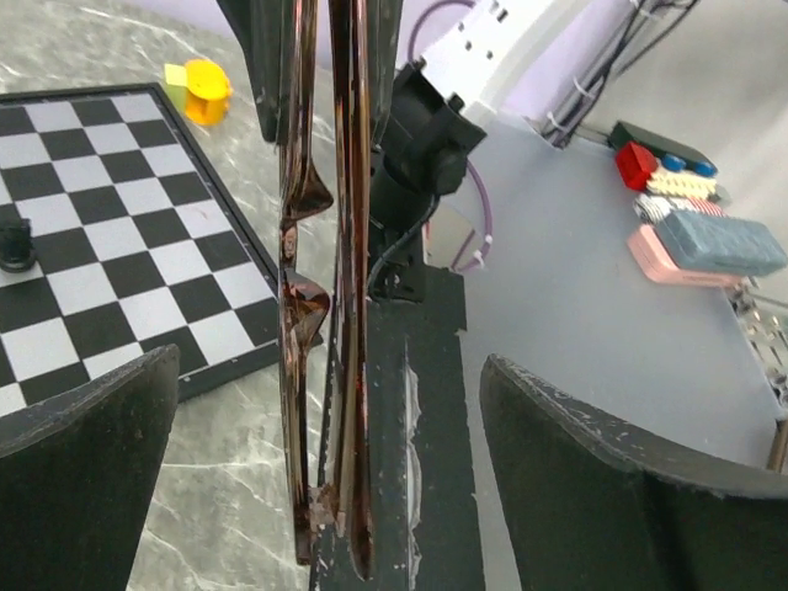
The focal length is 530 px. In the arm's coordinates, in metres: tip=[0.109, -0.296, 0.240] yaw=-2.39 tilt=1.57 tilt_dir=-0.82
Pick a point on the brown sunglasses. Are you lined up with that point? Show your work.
Brown sunglasses: pixel (297, 209)
Where the gripper would land if lowered straight down: (226, 555)
Gap right in the picture: about -0.019 m (measured parallel to the ground, though from here the point appears right of the landing spot)
Gap up in the picture: about 0.007 m
Picture right, in the arm's axes = (cos(yaw), sin(yaw)) = (cos(-2.39), sin(-2.39)) = (-0.731, -0.683)
Picture up, in the arm's axes = (-sin(yaw), cos(yaw)) = (0.683, -0.731)
Move = gap right * picture right + gap up * picture up = -0.019 * (-0.731, -0.683) + 0.007 * (0.683, -0.731) = (0.019, 0.008) m
Target = tip + move = (0.109, -0.296) + (0.019, 0.008) = (0.128, -0.288) m
Distance to move = sqrt(0.019^2 + 0.008^2) = 0.021 m
Lined up (within 0.02 m)? 0.021 >= 0.02, so no
